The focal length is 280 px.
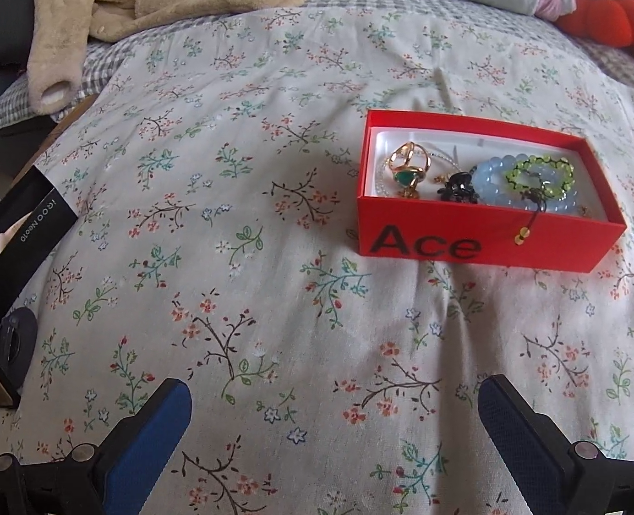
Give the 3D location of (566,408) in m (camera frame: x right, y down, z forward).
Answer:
(0.147, 0.088, 0.144)

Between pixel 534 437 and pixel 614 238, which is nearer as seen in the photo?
pixel 534 437

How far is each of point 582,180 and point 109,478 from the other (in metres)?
0.30

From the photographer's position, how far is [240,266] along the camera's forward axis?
0.758 feet

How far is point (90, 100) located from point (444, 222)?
2.484ft

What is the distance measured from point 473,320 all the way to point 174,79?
20.80 inches

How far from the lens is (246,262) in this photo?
233mm

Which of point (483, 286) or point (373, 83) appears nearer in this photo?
point (483, 286)

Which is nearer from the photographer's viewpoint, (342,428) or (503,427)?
(503,427)

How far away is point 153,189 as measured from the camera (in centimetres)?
28.1

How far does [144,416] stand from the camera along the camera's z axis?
7.9cm

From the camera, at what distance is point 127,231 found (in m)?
0.26

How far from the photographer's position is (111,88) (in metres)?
0.51

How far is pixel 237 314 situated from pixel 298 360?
0.05 meters

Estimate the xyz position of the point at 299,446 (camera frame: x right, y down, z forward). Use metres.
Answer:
(-0.010, 0.099, 0.158)

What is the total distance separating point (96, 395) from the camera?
177 mm

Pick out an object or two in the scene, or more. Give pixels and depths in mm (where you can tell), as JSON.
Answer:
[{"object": "green-stone ring", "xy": [406, 179]}, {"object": "green bead bracelet", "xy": [540, 177]}, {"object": "pale blue bead bracelet", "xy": [495, 183]}, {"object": "black carton", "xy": [10, 252]}, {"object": "red box", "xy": [482, 247], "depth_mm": 198}, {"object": "gold ring", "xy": [408, 157]}]

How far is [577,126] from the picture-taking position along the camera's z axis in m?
0.29
